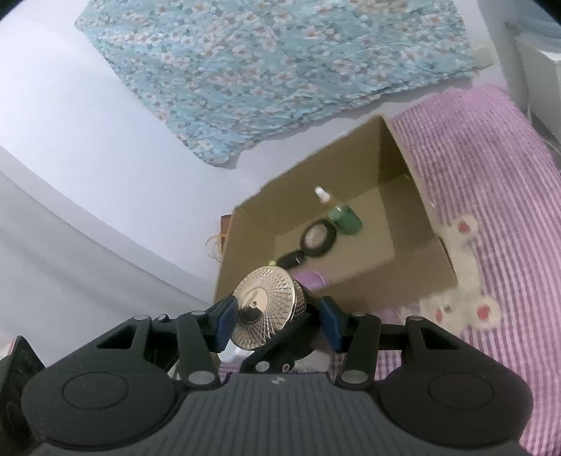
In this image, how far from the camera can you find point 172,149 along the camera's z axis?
102.5cm

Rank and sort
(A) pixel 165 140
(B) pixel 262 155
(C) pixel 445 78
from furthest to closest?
(B) pixel 262 155 → (A) pixel 165 140 → (C) pixel 445 78

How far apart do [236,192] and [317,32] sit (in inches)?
31.79

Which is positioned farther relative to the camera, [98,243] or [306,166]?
[98,243]

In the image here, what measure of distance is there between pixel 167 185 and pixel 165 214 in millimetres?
127

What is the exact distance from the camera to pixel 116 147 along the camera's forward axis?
0.826 metres

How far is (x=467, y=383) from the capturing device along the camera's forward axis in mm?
46

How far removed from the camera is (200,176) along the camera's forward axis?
110.0 centimetres

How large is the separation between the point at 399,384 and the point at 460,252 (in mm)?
268

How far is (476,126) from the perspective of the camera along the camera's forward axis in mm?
284

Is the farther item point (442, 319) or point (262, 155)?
point (262, 155)

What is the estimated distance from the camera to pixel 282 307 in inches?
5.07

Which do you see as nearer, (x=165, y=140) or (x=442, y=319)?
(x=442, y=319)

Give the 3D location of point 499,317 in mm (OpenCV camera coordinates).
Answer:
(219, 78, 185)

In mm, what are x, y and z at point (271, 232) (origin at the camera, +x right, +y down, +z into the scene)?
(-16, -13, 507)

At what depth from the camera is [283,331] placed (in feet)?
0.369

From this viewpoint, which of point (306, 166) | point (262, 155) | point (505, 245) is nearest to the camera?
point (505, 245)

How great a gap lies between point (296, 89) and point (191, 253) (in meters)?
0.722

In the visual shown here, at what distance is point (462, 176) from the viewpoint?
287 millimetres

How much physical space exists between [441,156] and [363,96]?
1.973ft

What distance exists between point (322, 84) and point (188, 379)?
946 mm

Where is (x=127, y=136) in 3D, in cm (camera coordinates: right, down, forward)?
(-60.9, -41.4, 86.7)

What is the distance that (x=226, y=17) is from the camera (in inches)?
24.21
